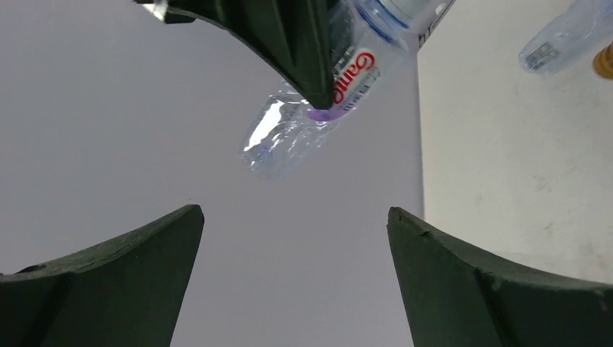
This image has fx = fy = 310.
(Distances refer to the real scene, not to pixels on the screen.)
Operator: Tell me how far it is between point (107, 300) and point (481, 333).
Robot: Roughly 91 millimeters.
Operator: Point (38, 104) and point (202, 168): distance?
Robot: ~399 millimeters
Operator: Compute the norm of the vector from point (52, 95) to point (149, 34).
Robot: Straight line: 273 millimeters.
